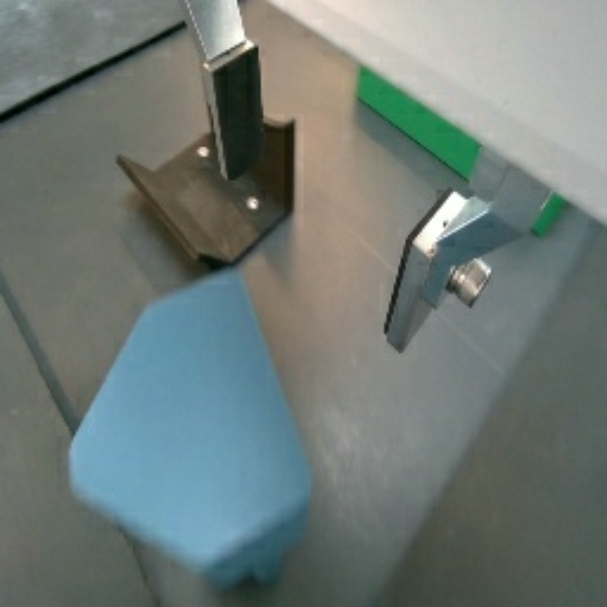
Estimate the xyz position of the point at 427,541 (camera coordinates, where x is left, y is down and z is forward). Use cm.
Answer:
(-7.8, 10.6, 21.7)

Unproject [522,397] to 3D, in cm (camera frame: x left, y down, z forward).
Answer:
(-15.5, 4.8, 25.2)

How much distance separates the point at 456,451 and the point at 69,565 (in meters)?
0.240

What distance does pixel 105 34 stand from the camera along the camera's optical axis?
0.443 m

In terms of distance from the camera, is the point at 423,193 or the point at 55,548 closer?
the point at 55,548

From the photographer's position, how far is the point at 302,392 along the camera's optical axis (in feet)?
0.896

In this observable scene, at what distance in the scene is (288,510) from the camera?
0.097 metres

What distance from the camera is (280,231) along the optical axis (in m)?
0.340

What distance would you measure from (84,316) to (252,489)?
0.843 ft

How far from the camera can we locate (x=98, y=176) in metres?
0.368

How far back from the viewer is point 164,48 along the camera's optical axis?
1.543 feet

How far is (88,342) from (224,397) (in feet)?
0.745

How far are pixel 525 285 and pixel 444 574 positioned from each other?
8.17 inches

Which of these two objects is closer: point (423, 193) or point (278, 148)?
point (278, 148)

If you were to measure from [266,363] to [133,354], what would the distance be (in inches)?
1.64

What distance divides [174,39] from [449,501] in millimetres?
502

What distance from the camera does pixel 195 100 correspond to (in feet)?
1.390

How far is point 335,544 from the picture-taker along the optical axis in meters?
0.229

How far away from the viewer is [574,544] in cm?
17.3

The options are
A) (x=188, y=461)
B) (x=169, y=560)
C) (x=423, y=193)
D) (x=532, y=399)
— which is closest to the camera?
(x=188, y=461)

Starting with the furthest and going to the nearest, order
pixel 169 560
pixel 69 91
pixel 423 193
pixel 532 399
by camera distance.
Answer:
pixel 69 91, pixel 423 193, pixel 532 399, pixel 169 560

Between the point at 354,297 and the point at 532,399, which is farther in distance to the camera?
the point at 354,297

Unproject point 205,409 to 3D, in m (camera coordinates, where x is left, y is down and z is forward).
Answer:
(0.027, 0.023, 0.107)
